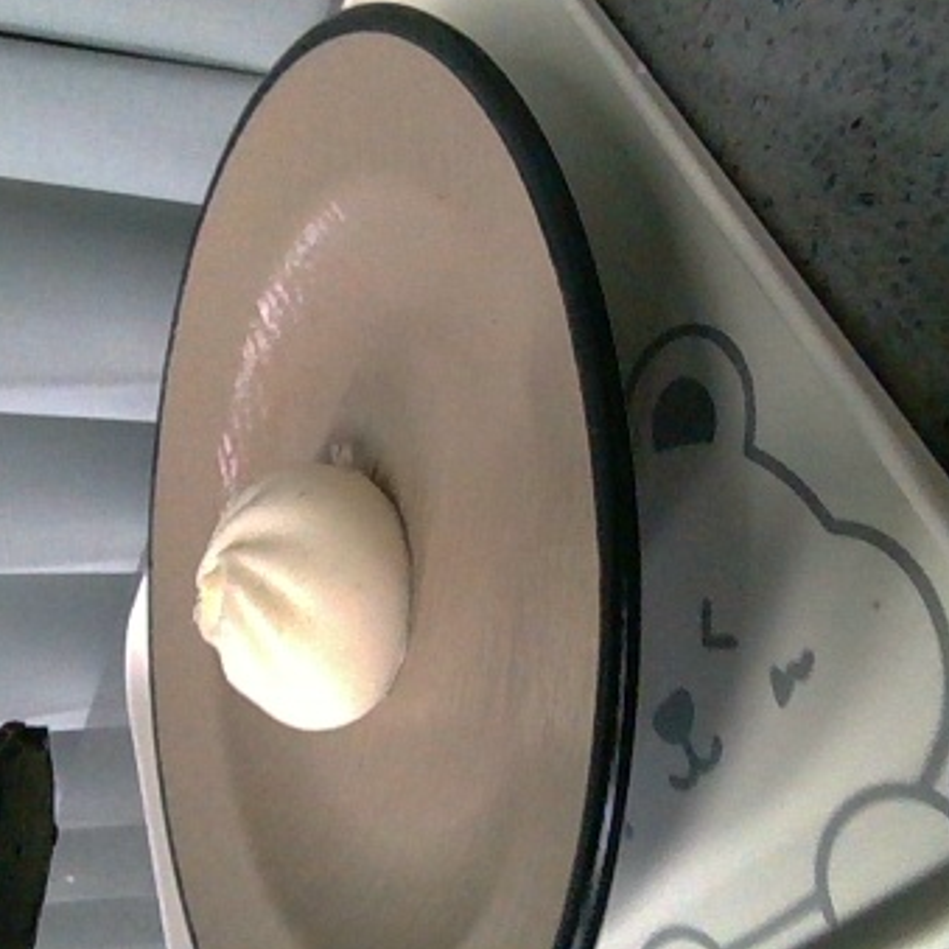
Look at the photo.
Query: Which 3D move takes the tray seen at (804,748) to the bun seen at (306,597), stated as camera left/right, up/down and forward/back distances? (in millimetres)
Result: left by 78, up by 18 and forward by 54
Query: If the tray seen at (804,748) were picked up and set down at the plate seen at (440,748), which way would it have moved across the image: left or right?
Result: left
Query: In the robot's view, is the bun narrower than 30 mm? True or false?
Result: False.
